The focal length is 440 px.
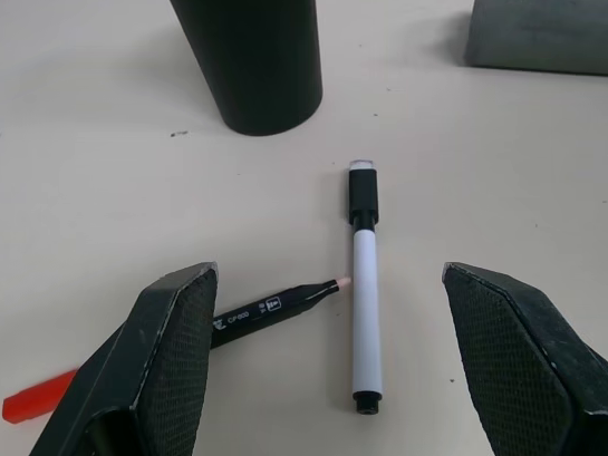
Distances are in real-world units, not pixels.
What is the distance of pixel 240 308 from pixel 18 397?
3.49 inches

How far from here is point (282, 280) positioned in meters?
0.18

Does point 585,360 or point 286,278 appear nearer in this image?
point 585,360

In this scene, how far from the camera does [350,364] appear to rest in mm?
152

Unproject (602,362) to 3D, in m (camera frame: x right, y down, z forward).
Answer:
(0.044, 0.020, 0.064)

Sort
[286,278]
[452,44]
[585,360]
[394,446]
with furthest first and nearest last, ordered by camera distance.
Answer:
1. [452,44]
2. [286,278]
3. [394,446]
4. [585,360]

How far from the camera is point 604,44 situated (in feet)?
0.72

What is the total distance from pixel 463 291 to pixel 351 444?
0.220ft

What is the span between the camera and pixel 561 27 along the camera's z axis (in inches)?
8.79

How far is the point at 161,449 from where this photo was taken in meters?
0.06

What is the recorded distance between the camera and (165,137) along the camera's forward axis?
9.89 inches

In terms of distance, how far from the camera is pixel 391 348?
0.502 feet

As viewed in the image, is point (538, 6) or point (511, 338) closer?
point (511, 338)

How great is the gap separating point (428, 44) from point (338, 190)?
0.13m

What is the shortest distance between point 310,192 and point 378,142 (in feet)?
0.15

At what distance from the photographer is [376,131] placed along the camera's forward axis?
22.6cm

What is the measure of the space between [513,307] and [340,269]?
0.343 feet

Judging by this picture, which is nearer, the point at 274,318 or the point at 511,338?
the point at 511,338

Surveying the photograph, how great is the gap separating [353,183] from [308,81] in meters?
0.07

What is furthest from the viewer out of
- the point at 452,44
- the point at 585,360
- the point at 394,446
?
the point at 452,44

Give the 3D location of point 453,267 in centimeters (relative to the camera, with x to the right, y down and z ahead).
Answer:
(3.4, 0.9, 10.1)

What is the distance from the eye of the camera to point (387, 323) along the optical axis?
15.9 centimetres

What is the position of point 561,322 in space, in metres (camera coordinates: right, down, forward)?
(0.042, 0.015, 0.071)
